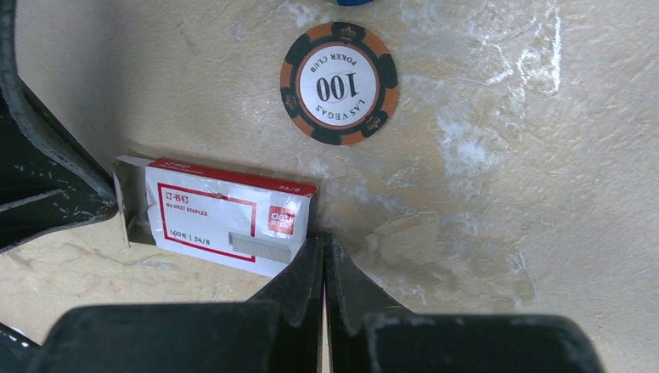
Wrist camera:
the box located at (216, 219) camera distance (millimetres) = 145
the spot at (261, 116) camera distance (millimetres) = 137
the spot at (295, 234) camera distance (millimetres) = 138
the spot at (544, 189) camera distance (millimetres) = 124
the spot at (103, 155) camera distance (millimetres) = 161
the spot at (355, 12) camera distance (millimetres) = 116
